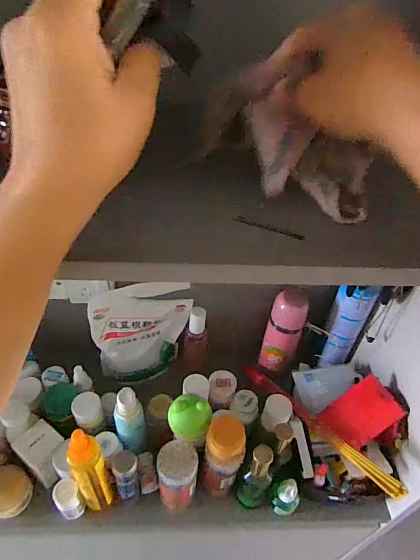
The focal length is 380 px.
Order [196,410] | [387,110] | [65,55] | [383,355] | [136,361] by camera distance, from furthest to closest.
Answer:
[136,361] > [383,355] > [196,410] > [387,110] > [65,55]

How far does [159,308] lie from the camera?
27.70 inches

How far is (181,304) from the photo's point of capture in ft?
2.225

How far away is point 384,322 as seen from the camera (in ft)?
2.145

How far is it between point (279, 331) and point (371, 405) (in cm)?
20.0

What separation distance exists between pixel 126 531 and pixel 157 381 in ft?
0.864

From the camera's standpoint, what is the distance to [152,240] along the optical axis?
0.693m

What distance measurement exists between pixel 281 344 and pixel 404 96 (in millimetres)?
576

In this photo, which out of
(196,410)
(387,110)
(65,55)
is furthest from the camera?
(196,410)

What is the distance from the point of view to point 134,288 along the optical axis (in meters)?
0.682

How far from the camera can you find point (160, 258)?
70.5 cm

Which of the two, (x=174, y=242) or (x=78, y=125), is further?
(x=174, y=242)

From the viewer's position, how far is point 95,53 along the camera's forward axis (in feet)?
0.566

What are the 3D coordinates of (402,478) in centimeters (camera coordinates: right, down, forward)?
(30.0, 31.0, 59.5)

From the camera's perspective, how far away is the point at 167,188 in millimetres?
663

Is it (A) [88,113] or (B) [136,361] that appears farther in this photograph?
(B) [136,361]

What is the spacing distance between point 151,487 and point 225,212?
0.480 m

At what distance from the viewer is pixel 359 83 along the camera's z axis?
0.212m

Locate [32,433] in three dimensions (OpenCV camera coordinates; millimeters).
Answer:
(-277, 240, 597)

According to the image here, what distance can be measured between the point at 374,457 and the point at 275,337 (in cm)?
25.1

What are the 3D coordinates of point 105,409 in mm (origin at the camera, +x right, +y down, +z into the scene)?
(-182, 226, 665)

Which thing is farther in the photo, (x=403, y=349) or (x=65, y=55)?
(x=403, y=349)

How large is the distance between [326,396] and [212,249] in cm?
33.2
